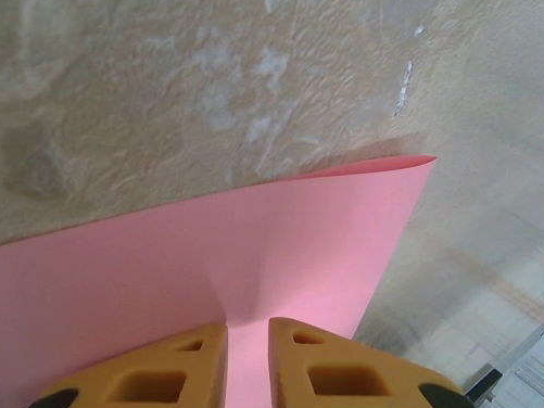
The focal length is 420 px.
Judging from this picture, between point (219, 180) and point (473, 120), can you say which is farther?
point (473, 120)

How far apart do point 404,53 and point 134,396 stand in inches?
3.14

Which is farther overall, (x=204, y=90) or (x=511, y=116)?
(x=511, y=116)

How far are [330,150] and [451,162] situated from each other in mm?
56

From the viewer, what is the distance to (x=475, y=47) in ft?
0.319

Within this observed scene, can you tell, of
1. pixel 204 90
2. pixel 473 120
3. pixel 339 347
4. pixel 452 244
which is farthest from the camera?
pixel 452 244

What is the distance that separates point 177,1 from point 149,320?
0.176 feet

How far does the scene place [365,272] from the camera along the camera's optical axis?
0.123 metres

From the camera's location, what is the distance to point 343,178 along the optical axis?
88 mm

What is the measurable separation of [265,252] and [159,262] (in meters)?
0.024

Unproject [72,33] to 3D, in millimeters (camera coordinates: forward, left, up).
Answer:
(43, 21, 18)

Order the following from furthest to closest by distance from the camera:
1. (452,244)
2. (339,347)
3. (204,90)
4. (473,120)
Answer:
(452,244), (473,120), (339,347), (204,90)

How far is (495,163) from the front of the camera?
0.482 feet

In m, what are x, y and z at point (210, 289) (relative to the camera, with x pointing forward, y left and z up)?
(0.081, 0.012, -0.016)

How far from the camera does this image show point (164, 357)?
0.242ft

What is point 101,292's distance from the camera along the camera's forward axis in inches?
2.54

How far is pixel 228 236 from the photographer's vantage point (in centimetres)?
7.6

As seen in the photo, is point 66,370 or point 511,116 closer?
point 66,370

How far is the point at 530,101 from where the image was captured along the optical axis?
13.7 centimetres

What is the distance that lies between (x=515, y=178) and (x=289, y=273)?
0.390 feet

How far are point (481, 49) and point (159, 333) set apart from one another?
3.72 inches

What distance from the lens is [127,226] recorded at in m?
0.061

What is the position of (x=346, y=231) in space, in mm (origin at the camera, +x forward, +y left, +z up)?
(102, -18, -6)
